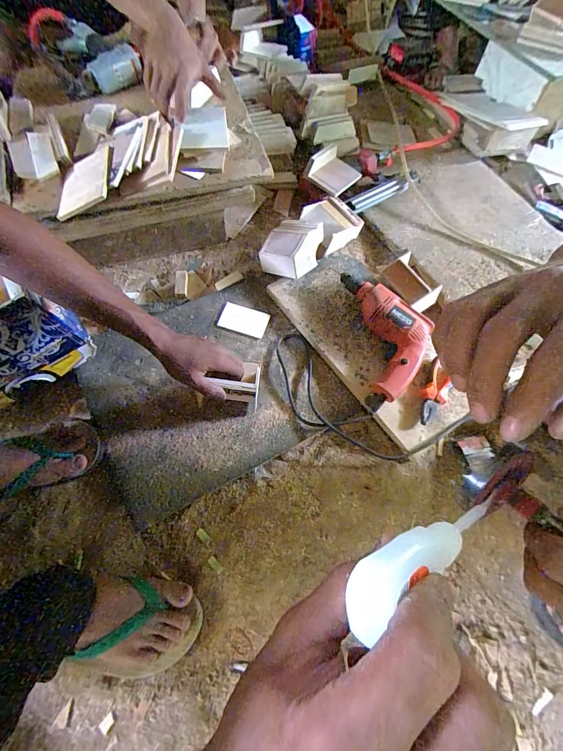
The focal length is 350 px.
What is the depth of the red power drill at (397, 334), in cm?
66.6
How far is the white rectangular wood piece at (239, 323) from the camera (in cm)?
69.9
